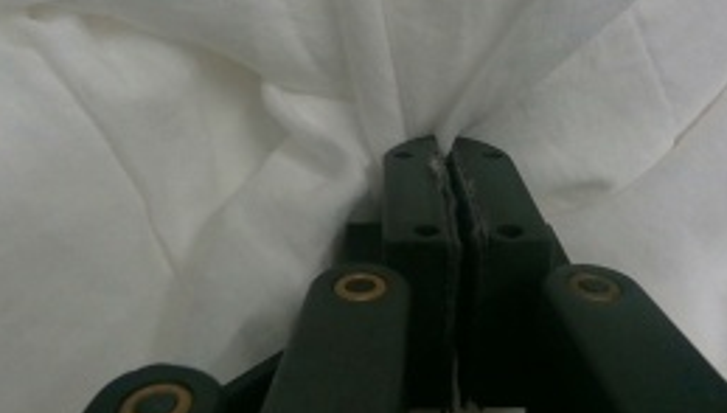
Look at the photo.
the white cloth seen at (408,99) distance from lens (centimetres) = 11.2
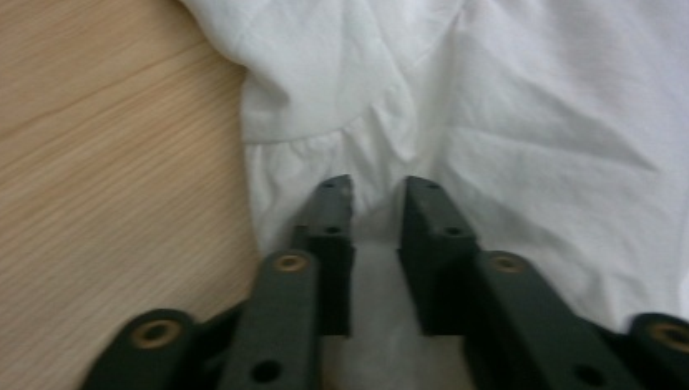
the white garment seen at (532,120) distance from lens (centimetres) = 12.1
